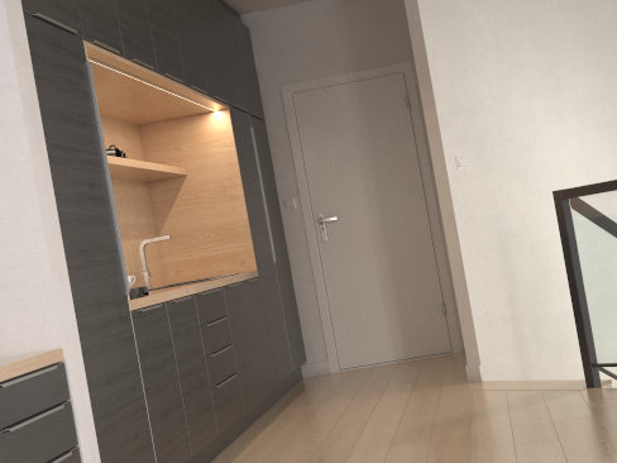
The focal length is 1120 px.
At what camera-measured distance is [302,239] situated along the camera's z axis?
8.21 metres

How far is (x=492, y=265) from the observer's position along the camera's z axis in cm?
660

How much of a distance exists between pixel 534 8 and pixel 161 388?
3.77m

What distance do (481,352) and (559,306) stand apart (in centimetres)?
74

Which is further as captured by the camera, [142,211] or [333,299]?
[333,299]

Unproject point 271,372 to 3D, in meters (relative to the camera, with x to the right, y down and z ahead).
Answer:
(-0.23, 0.87, 6.89)

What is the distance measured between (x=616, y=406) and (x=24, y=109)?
9.43 feet

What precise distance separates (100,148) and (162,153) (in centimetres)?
267

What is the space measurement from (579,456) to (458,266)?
96.4 inches

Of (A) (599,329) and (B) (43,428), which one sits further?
(A) (599,329)

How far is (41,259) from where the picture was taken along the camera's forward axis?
3705 millimetres

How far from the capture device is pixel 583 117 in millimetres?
7227

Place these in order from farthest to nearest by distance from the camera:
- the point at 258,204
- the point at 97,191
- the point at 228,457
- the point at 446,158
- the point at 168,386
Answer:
1. the point at 258,204
2. the point at 446,158
3. the point at 228,457
4. the point at 168,386
5. the point at 97,191

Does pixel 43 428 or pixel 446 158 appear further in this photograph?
pixel 446 158

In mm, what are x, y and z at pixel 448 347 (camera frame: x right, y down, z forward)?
(1009, 835, 8066)

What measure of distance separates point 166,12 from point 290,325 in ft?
8.90

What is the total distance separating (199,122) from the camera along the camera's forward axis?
7059 mm

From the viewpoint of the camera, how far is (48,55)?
404 cm

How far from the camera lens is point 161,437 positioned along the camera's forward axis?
455 cm

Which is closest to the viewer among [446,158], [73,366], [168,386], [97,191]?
[73,366]

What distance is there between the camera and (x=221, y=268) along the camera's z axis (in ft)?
23.1

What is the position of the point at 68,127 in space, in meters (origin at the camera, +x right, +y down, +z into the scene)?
(-0.87, -0.38, 4.12)

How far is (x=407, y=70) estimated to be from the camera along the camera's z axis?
26.5 feet
